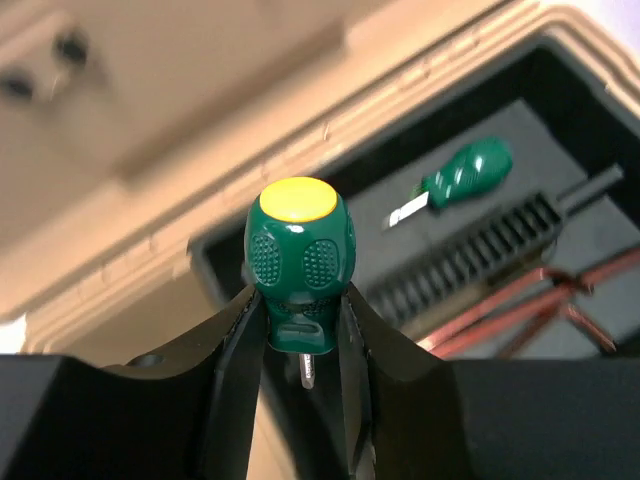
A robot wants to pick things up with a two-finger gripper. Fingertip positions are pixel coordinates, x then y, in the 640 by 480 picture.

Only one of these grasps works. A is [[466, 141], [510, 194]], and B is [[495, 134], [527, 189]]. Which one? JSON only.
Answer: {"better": "A", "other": "slips"}

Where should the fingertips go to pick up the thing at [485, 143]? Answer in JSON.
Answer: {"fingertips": [[454, 150], [486, 203]]}

